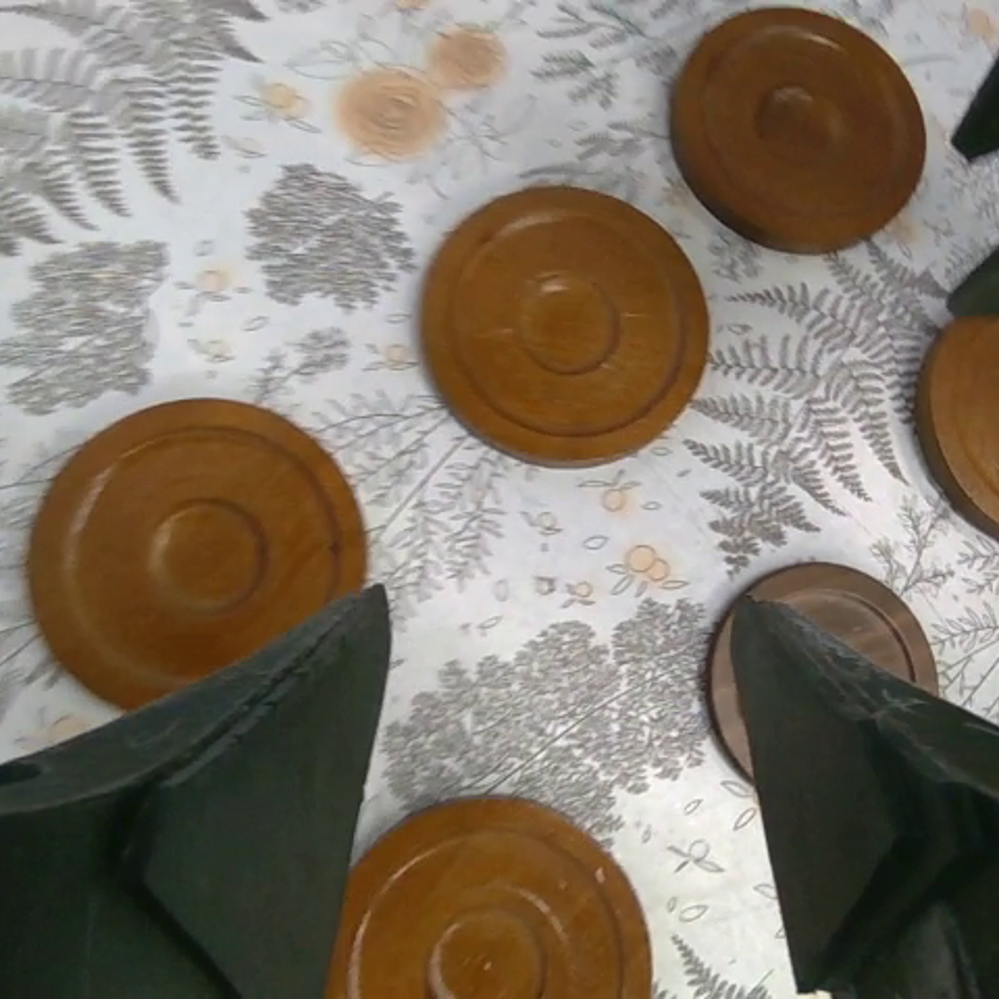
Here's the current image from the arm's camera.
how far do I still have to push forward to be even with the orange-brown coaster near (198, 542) 10.4 centimeters
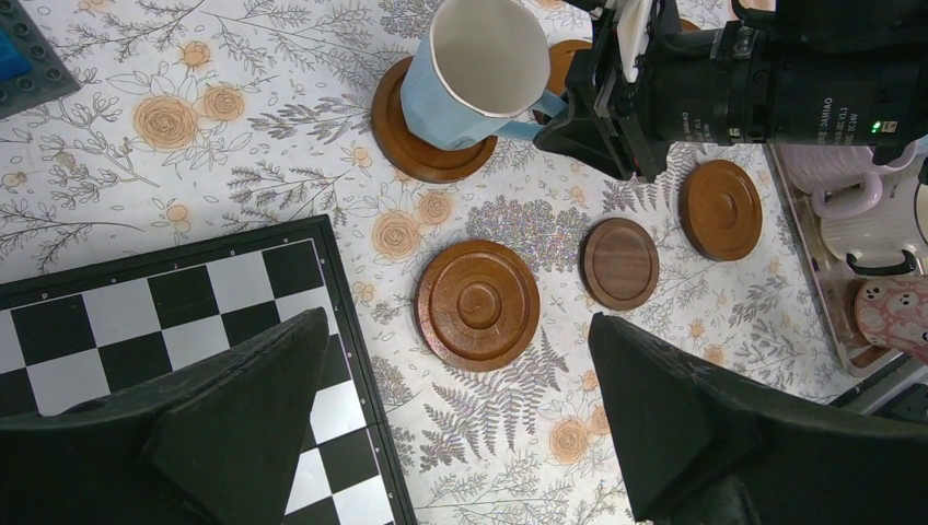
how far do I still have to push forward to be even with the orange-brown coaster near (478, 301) 15.2 centimeters
